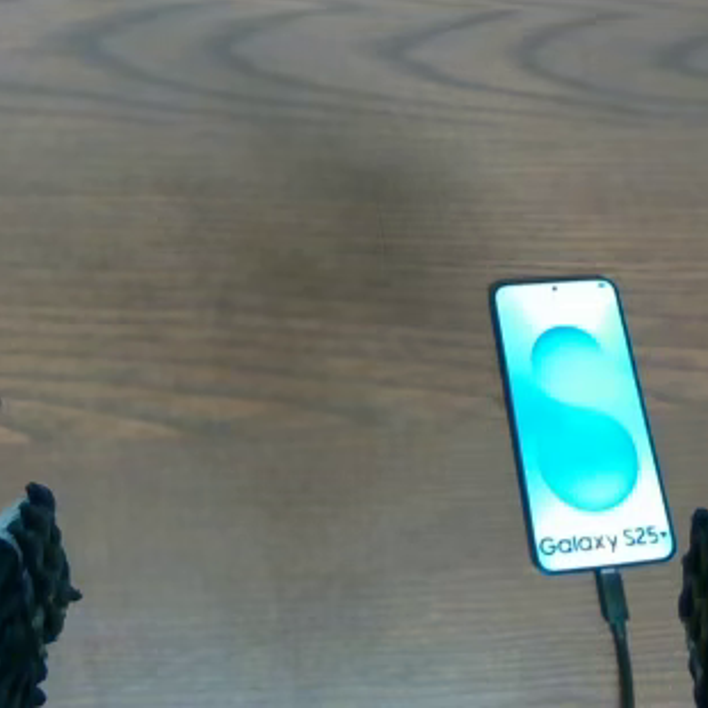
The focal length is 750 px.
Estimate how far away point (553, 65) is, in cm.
50.3
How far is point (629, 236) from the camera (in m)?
0.46
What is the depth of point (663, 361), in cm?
42.6
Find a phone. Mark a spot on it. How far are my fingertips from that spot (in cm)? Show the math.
Where the fingertips would meet: at (374, 560), depth ≈ 9.5 cm
Phone: at (597, 515), depth ≈ 37.9 cm
Ahead = object depth - fingertip depth = 37.9 - 9.5 = 28.4 cm
Right of the fingertips ≈ 11.1 cm
Down from the fingertips ≈ 7.7 cm
Distance = √(ahead² + right² + down²) = √(28.4² + 11.1² + 7.7²) = 31.4 cm
